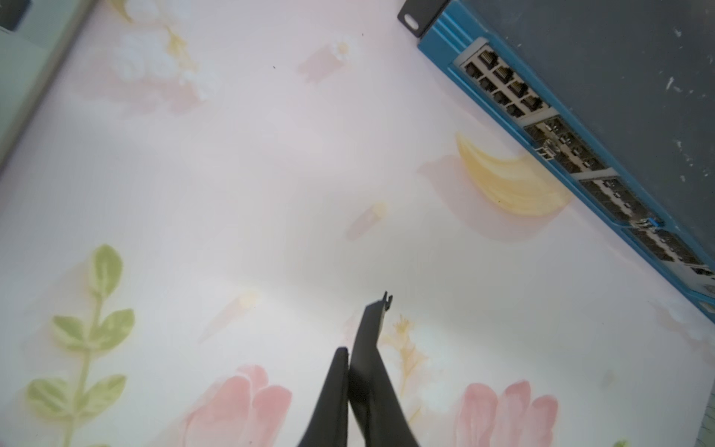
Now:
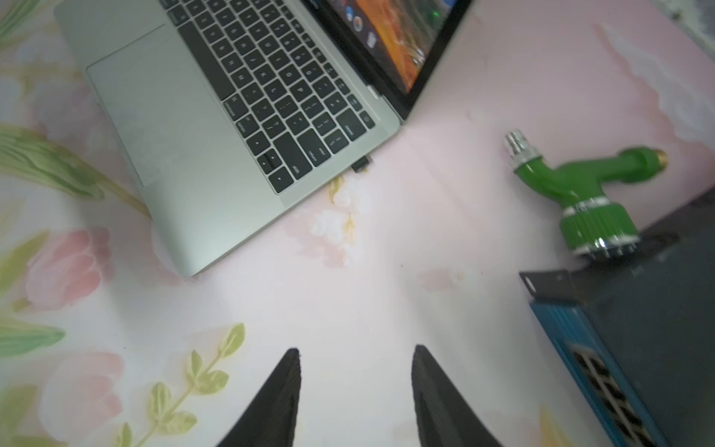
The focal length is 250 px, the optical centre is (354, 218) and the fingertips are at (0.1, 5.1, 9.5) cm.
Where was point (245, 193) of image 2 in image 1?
out of view
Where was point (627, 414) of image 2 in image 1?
[516, 88]
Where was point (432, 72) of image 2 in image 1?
out of view
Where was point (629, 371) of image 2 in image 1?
[508, 37]
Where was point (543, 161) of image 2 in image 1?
out of view
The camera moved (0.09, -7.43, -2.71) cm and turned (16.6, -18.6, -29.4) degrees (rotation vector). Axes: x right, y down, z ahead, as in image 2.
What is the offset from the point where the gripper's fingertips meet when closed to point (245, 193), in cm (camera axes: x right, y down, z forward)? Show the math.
Same point in image 1: out of view, so can't triangulate
Depth by eye: about 20.7 cm
Right of the camera = (x - centre x) * depth / focal length = (245 - 354) * 20.7 / 250 = -9.0 cm
Down from the camera = (y - centre y) * depth / focal length = (193 - 218) * 20.7 / 250 = -2.1 cm
Offset = (right, down, depth) - fingertips = (-9.0, -2.1, 20.7) - (0.1, 5.1, 9.5) = (-9.1, -7.2, 11.2) cm
If I closed now, would that point be between the fingertips? no
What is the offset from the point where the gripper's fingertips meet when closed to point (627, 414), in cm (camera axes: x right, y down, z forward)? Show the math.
Same point in image 1: (516, 88)
Lens distortion: small, but non-square pixels can throw off triangulation
Depth by eye: about 15.2 cm
Right of the camera: about 16.6 cm
Down from the camera: about 11.1 cm
Offset = (right, down, depth) - fingertips = (16.6, 11.1, 15.2) - (0.1, 5.1, 9.5) = (16.5, 6.0, 5.7) cm
If I closed now, would that point be between the fingertips? no
